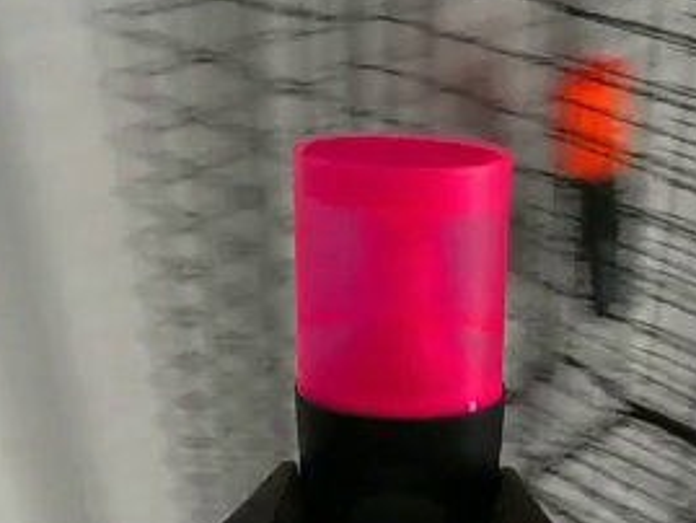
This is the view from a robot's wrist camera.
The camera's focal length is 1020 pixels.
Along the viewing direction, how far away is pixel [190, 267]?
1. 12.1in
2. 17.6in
1
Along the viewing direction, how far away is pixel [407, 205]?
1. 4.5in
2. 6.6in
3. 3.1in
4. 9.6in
1
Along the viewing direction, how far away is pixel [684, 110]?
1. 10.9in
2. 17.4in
2
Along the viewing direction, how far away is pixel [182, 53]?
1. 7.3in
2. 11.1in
2
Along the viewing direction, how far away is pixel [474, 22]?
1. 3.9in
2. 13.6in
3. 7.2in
2
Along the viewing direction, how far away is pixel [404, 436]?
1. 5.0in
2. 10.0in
1
